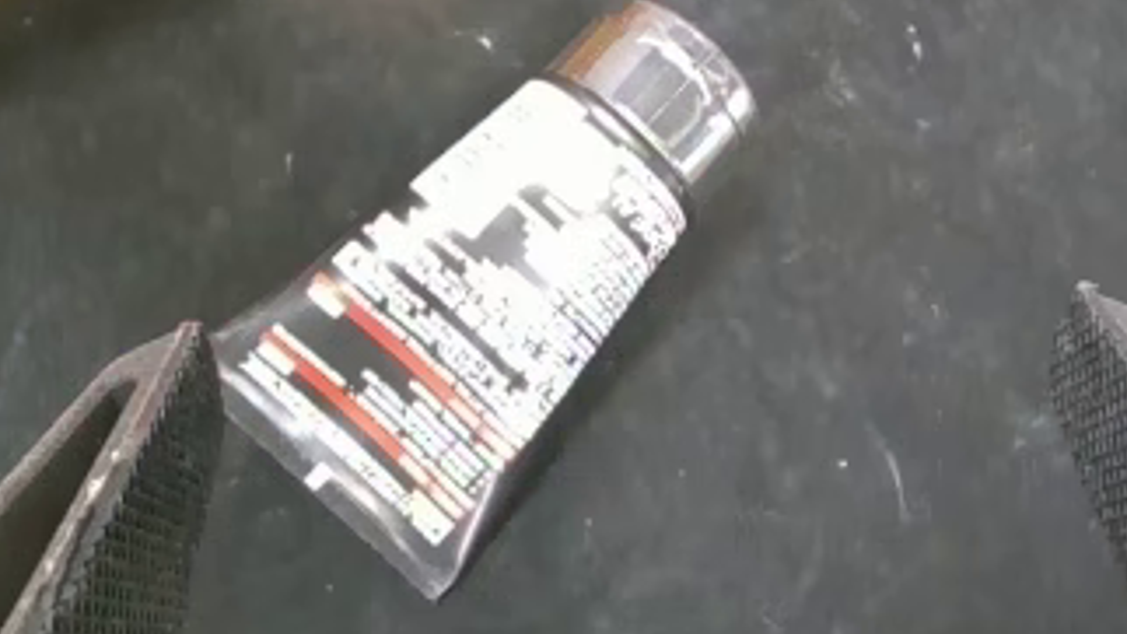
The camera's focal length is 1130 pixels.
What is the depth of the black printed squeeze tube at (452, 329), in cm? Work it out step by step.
Actual span ≈ 13.1 cm
Edges: (311, 486), (713, 42)
Span in pixels = √((713 − 311)² + (486 − 42)²) = 599 px
Depth = focal length × actual span / span in pixels = 1130 × 13.1 / 599 = 24.7 cm
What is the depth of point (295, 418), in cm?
24.4
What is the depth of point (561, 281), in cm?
24.0
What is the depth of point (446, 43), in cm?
28.1
